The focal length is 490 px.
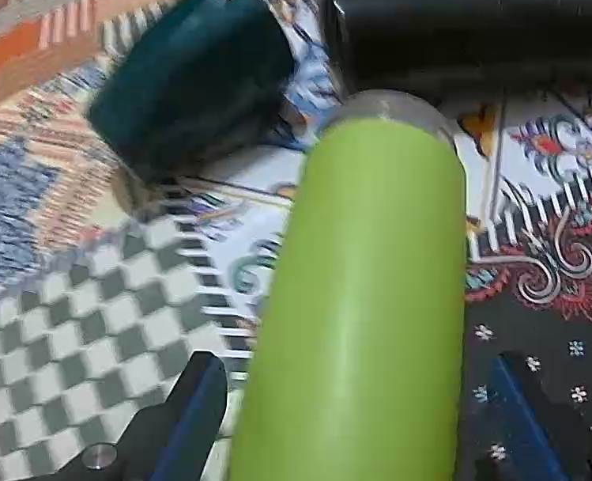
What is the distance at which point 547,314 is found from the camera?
17.0 cm

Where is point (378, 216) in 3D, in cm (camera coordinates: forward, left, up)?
(10.5, -1.8, 0.5)

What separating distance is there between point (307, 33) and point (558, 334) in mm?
219

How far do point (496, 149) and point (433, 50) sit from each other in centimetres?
5.8

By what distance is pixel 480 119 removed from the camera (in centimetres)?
22.8

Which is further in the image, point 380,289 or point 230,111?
point 230,111

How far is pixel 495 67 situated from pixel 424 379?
171 mm

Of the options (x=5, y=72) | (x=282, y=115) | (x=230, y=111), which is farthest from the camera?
(x=5, y=72)

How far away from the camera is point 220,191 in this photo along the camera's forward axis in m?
0.22

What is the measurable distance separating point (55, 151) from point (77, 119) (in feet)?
0.08

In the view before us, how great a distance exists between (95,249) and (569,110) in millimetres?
252

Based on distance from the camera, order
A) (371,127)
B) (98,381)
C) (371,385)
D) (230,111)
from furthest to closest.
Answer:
(230,111) > (98,381) > (371,127) > (371,385)

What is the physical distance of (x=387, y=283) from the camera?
100 mm

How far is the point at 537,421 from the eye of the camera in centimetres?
7.9

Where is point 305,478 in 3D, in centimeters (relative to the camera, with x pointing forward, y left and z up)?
(8.5, -0.1, -4.5)

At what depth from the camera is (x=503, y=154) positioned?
215 millimetres

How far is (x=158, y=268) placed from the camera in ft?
0.67

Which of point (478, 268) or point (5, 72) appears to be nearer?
point (478, 268)

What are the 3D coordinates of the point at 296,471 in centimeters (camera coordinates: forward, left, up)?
(8.7, 0.1, -4.5)

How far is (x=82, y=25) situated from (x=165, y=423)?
0.72 m

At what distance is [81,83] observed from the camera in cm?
27.9

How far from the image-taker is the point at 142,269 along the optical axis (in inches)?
8.00
